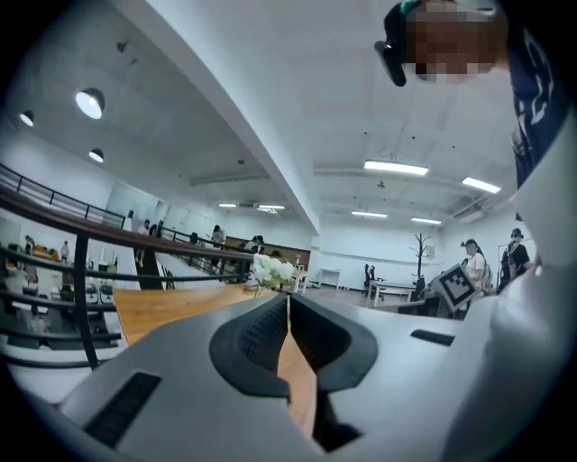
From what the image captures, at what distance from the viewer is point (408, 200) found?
3.933m

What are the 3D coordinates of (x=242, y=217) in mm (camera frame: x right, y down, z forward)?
(-2210, -611, 6738)

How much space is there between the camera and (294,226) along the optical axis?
6.323 metres

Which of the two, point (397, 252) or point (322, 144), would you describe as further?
point (397, 252)

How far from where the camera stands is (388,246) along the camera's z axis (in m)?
5.100

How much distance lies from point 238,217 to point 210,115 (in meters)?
4.917

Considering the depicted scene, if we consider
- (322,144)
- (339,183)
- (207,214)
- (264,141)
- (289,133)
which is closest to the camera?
(264,141)

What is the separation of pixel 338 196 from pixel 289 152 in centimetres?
334.4

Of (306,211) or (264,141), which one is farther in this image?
(306,211)

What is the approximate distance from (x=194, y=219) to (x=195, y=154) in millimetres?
3116

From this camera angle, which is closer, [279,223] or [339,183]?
[339,183]

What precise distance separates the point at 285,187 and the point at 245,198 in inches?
185.50

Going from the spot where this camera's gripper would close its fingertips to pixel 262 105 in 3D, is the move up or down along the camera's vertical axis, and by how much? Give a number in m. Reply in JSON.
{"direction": "up", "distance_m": 1.477}

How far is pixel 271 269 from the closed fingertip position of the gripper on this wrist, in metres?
0.321

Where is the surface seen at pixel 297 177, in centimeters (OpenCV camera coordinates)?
(22.5, -103.1, 262.2)

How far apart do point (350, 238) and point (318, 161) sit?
145.79 inches

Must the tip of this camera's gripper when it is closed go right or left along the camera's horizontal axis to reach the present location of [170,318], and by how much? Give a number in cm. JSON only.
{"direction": "left", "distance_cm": 41.0}

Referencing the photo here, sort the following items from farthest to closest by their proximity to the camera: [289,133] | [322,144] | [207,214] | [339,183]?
[207,214]
[339,183]
[322,144]
[289,133]

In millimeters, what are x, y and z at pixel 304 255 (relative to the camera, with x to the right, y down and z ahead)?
(786, 1198, 6023)

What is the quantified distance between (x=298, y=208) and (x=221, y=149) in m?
2.862

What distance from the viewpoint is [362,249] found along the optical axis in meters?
5.428

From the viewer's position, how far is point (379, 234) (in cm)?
532.4

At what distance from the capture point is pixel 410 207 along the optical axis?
4267 millimetres

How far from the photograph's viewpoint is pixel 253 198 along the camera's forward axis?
20.870 feet

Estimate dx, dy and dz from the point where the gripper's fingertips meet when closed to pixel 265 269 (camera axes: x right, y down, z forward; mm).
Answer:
(-73, 71, 300)

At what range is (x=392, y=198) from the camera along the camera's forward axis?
13.438 feet

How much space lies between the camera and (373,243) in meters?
5.337
